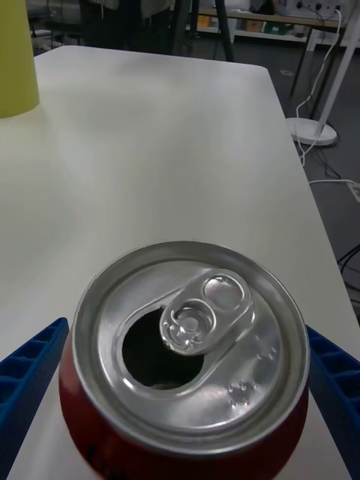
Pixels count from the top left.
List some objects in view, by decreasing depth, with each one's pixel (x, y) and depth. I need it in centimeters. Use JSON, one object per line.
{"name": "black cable", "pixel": [311, 76], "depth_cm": 360.3}
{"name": "white round stand base", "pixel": [304, 129], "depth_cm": 244.3}
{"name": "wooden desk", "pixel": [317, 23], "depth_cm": 233.5}
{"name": "black cable", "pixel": [330, 172], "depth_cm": 204.6}

